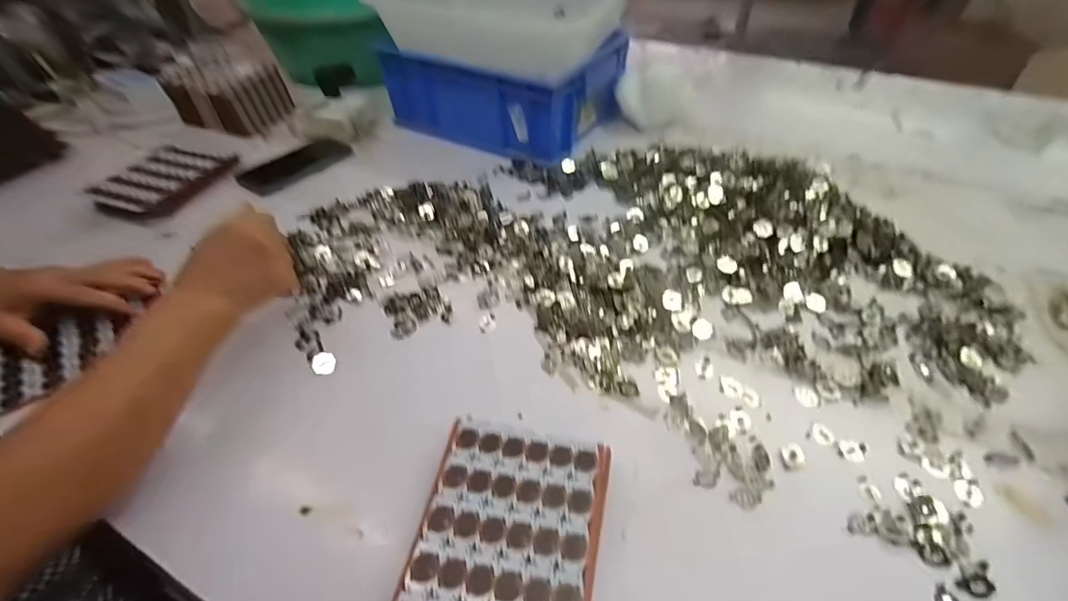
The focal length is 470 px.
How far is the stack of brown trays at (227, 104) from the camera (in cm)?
80.3
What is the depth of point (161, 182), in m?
0.647
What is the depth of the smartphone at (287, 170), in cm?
72.0
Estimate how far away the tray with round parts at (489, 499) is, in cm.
32.0
